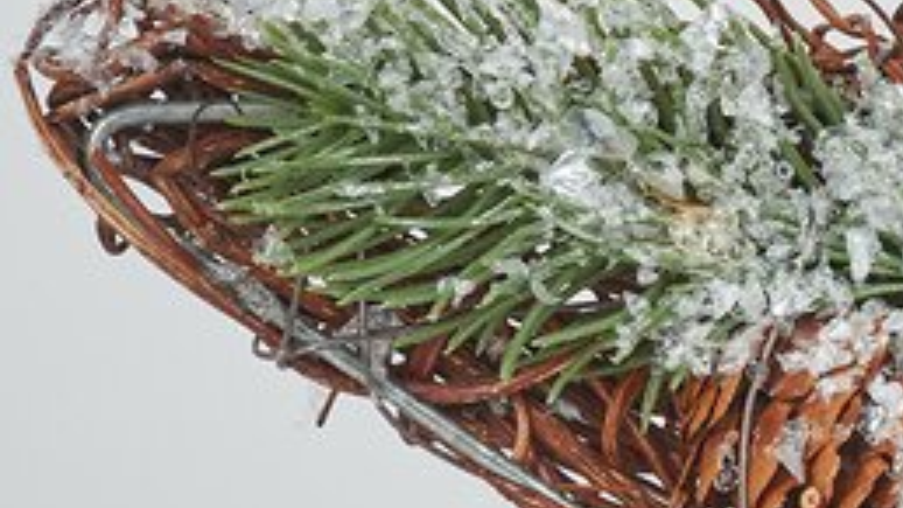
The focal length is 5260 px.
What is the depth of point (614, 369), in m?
0.66
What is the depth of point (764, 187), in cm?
65.2
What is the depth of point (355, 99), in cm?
65.2
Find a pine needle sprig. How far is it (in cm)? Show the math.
Position in the image: (523, 148)
Edge pixels: (243, 113), (803, 183)
Span in the image = sqrt((803 - 243)**2 + (183 - 113)**2) = 564 px
Real span ~ 7.0 cm
Depth = focal length * real span / span in the image = 5260 * 7.0 / 564 = 65.3 cm
